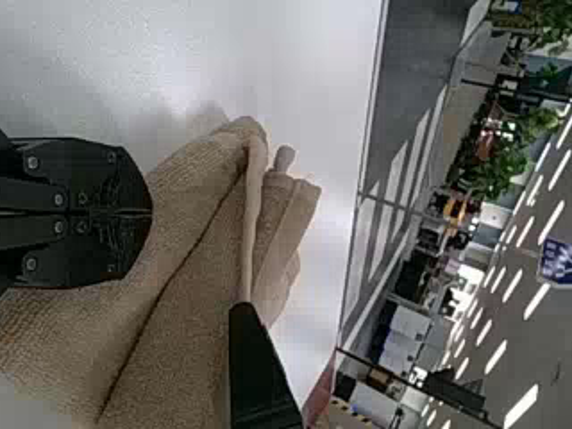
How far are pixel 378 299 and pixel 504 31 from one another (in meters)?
5.855

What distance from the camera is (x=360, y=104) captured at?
0.471 meters

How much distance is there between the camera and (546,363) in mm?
5659

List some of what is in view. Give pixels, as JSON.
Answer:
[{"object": "towel", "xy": [186, 313]}]

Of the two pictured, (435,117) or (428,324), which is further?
(428,324)

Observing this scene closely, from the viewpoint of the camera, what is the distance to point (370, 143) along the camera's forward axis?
3.661m

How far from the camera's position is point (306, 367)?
0.699 m

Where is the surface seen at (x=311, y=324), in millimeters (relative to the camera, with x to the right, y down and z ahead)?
(42, 181, 637)

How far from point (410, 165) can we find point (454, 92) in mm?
1972

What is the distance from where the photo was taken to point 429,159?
6.783 m

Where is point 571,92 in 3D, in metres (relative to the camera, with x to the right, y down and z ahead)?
(3.979, -1.712, 5.414)

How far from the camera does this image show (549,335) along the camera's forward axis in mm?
6061

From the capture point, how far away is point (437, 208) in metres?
8.540

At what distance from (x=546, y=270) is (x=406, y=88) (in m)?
2.202

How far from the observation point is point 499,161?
10112mm

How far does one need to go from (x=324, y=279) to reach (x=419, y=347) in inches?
361.74

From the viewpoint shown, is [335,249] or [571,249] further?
[571,249]
